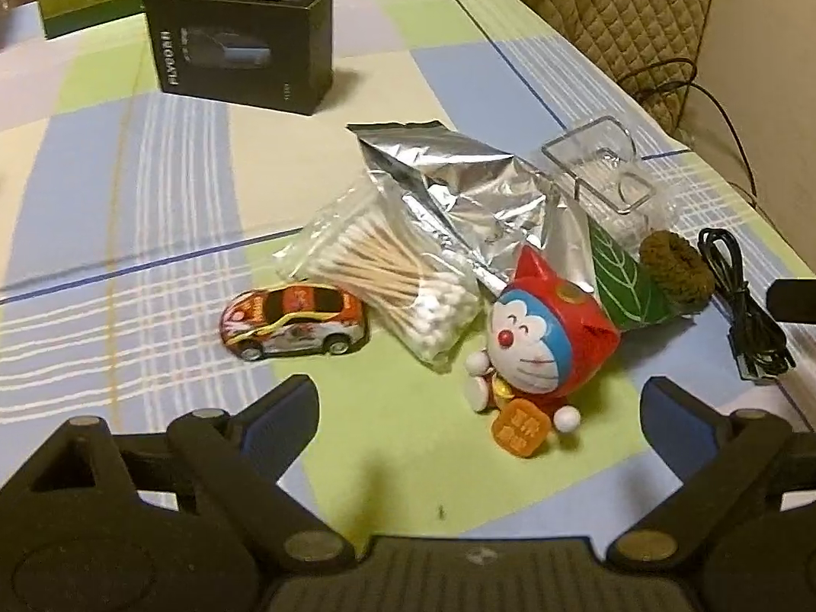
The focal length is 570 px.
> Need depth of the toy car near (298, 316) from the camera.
22.4 cm
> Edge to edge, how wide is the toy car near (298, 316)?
2.8 cm
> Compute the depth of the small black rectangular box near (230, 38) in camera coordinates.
31.9 cm
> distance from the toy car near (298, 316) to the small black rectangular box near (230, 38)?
20.4 cm
